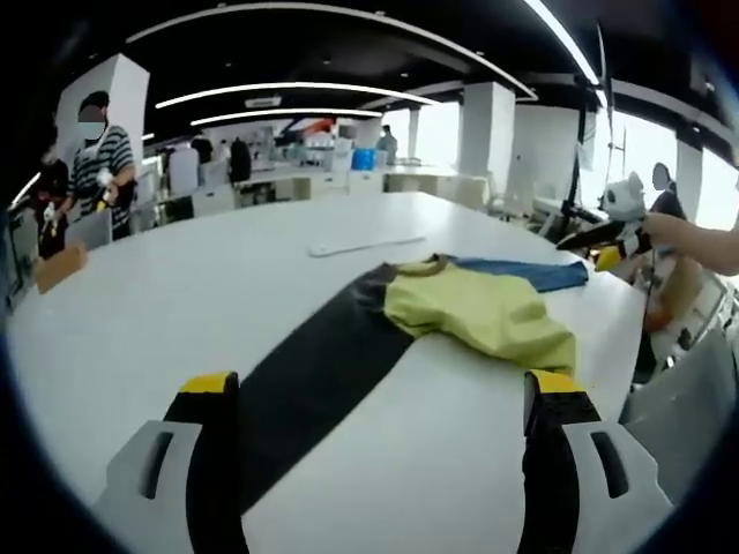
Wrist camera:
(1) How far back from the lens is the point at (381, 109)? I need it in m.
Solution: approximately 5.837 meters
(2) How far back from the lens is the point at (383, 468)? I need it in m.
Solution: approximately 0.157 meters
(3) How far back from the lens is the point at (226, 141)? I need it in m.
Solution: approximately 4.483 meters
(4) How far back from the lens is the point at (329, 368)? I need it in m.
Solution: approximately 0.245 meters
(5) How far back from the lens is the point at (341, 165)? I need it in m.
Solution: approximately 2.331 meters
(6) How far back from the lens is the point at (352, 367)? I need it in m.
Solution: approximately 0.250 meters
